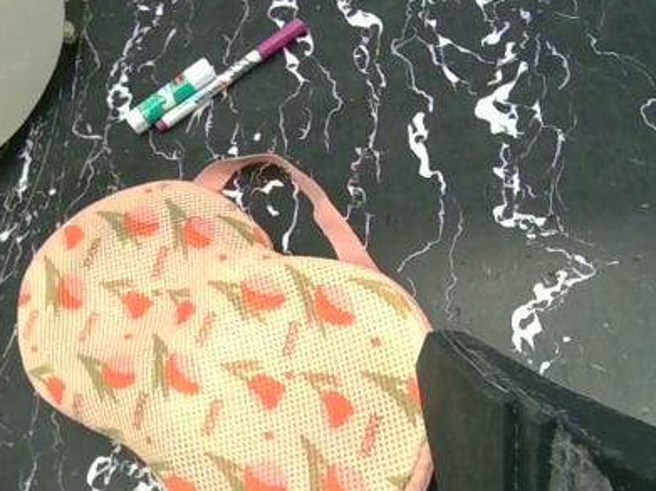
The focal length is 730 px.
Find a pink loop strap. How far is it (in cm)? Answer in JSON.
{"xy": [220, 170], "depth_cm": 54.5}
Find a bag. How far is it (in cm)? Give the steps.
Pixel: (220, 349)
Edges: (153, 468), (350, 229)
Size in pixels = √((350 - 153)² + (468 - 229)²) = 310 px
Real size ≈ 19.5 cm
Distance = focal length · real size / size in pixels = 730 · 19.5 / 310 = 45.9 cm
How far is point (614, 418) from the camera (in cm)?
9.7
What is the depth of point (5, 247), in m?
0.614
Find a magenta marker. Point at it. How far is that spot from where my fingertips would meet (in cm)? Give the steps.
Where the fingertips would meet: pixel (204, 344), depth ≈ 14.9 cm
Magenta marker: pixel (294, 27), depth ≈ 56.8 cm
Ahead = object depth - fingertip depth = 56.8 - 14.9 = 41.9 cm
Right of the fingertips ≈ 4.7 cm
Down from the fingertips ≈ -19.9 cm
Total distance = √(ahead² + right² + down²) = √(41.9² + 4.7² + (-19.9)²) = 46.6 cm
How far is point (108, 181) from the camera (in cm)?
59.4
